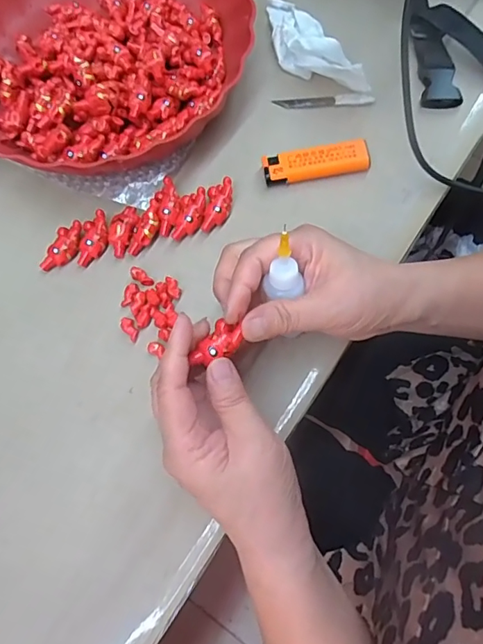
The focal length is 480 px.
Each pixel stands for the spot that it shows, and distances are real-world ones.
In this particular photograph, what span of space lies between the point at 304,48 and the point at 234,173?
11.9 centimetres

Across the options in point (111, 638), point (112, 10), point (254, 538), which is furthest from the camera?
point (112, 10)

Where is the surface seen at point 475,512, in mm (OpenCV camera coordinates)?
(106, 86, 214)

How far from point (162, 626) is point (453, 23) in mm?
497

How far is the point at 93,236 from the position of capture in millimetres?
358

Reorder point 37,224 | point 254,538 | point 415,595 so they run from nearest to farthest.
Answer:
point 415,595, point 254,538, point 37,224

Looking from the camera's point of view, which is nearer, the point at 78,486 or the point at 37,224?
the point at 78,486

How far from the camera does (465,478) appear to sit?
232mm

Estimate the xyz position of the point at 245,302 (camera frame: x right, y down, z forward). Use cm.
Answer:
(0.3, -1.1, 27.0)

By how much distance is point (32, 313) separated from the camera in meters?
0.359

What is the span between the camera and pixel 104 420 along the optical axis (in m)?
0.331

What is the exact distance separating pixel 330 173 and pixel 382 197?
1.73 inches

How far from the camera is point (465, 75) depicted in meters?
0.387

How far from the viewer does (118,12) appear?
41.8 cm

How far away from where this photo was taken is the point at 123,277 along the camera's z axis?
1.176 feet

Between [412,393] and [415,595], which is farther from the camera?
[412,393]

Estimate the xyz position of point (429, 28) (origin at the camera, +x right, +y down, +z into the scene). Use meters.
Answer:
(0.160, -0.250, 0.395)

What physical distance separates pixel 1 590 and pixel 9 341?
15.8 cm

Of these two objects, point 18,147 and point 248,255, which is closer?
point 248,255

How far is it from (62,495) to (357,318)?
0.216 m

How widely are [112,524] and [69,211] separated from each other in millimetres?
229

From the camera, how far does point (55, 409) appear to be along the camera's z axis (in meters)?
0.335

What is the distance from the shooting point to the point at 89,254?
1.179 feet
